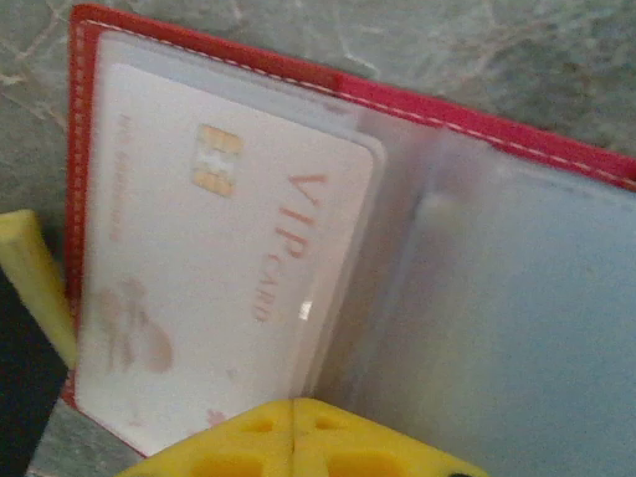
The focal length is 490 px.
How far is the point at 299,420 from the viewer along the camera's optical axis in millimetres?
80

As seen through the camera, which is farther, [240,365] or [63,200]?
[63,200]

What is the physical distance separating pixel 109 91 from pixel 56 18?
0.027 metres

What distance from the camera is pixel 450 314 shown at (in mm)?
81

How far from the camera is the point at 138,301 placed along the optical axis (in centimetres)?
10.7

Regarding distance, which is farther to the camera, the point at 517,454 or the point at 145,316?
the point at 145,316

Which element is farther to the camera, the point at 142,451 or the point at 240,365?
the point at 142,451

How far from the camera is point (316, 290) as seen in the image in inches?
3.35

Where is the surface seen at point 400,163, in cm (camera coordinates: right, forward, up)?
(1.3, 7.8, 1.2)

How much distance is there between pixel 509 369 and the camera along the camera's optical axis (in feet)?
0.259

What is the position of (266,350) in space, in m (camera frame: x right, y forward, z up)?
(-0.010, 0.093, -0.022)

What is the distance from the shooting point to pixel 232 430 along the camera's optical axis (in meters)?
0.077

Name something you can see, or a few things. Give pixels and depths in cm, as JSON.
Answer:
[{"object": "red card holder", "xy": [487, 134], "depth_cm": 7.3}]

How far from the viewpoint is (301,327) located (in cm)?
8.8

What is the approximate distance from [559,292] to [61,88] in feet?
0.363

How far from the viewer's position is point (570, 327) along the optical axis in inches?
2.89

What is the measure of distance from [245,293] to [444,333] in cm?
3.7

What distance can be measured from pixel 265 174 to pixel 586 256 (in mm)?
51
